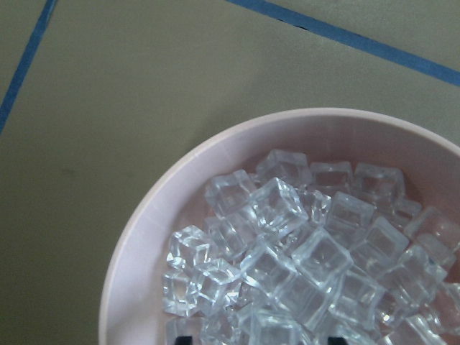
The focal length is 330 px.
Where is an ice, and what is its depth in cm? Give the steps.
Location: (286, 165)
Edges: (257, 164), (309, 171)
Size in pixels = √((309 - 257)² + (171 - 164)²) = 52 px
Real size ≈ 3.1 cm
Depth = focal length × real size / size in pixels = 330 × 3.1 / 52 = 19.7 cm
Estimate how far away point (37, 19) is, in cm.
26.5
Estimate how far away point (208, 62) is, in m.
0.252
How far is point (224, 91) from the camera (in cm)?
25.0
